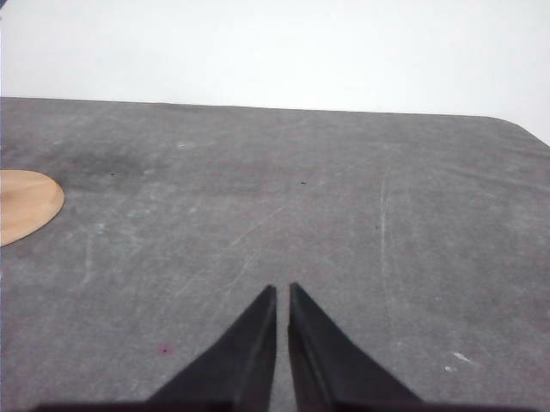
Q: Along the viewing direction, how far away is pixel (418, 106)? Report lengths in inches.
A: roughly 27.7 in
Q: Next: depth of pixel (105, 27) minus depth of pixel (466, 197). Report lengths in inches.
A: roughly 8.2 in
Q: Is pixel (449, 248) out past 6.7 in from the camera? Write 1 for yes and 0 for no.
A: 1
